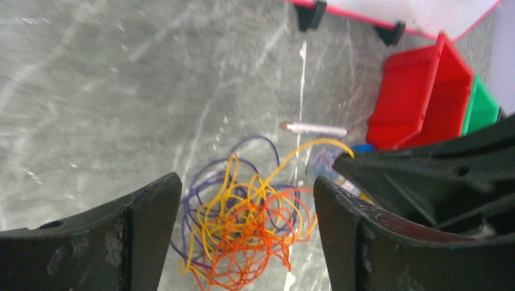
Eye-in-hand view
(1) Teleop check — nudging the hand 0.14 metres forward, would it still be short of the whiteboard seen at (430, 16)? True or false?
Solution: True
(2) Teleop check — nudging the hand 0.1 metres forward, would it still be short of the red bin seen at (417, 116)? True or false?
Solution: True
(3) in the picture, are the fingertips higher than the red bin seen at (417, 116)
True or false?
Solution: False.
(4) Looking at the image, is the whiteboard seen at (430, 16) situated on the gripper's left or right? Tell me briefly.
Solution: The answer is right.
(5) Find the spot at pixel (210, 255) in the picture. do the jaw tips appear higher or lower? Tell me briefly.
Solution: In the picture, the jaw tips appear higher than the spot at pixel (210, 255).
